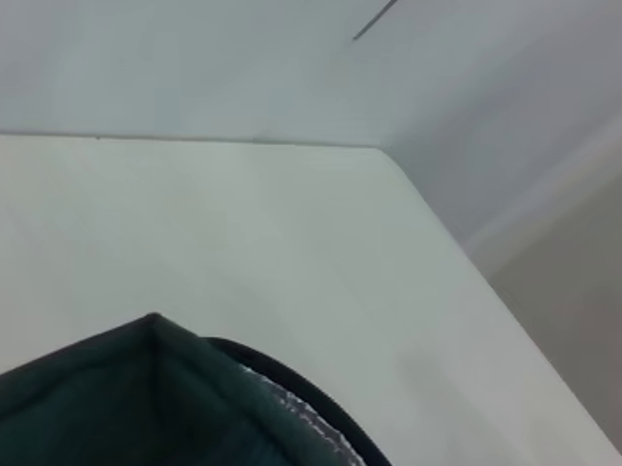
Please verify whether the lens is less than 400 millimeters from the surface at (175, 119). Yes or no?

no

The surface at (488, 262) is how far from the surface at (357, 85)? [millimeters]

The distance from the surface at (357, 85) to the surface at (488, 262) is 771 millimeters.

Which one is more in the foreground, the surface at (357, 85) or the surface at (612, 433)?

For the surface at (357, 85) versus the surface at (612, 433), closer to the camera is the surface at (357, 85).

